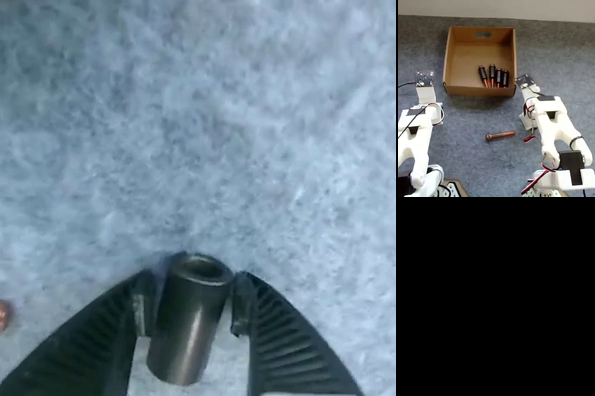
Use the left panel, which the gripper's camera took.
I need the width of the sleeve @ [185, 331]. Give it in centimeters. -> 1.7
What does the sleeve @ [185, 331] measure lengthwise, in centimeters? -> 3.9
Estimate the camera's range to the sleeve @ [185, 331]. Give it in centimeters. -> 11.3
